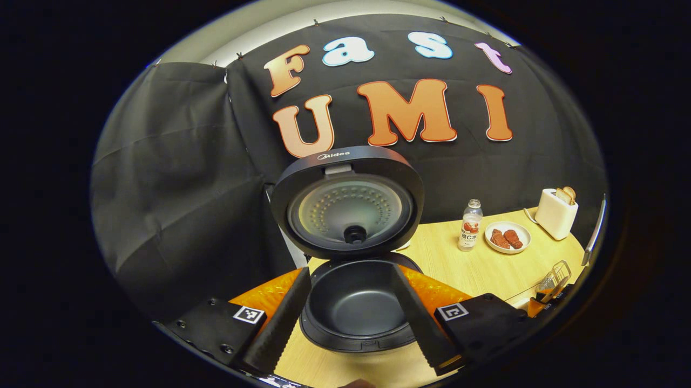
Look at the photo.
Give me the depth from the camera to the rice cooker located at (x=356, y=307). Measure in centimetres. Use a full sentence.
The range from the camera to the rice cooker located at (x=356, y=307) is 32.0cm.
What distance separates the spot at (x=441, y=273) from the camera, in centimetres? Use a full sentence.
From the viewpoint of this photo, the spot at (x=441, y=273) is 40.5cm away.
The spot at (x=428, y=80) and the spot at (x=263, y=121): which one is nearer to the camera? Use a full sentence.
From the camera's viewpoint, the closer of the spot at (x=428, y=80) and the spot at (x=263, y=121) is the spot at (x=428, y=80).
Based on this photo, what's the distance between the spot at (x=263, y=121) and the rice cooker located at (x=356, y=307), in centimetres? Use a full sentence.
From the spot at (x=263, y=121) to the rice cooker located at (x=356, y=307) it is 98.0cm.
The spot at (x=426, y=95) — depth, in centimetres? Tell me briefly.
The spot at (x=426, y=95) is at a depth of 48.7cm.
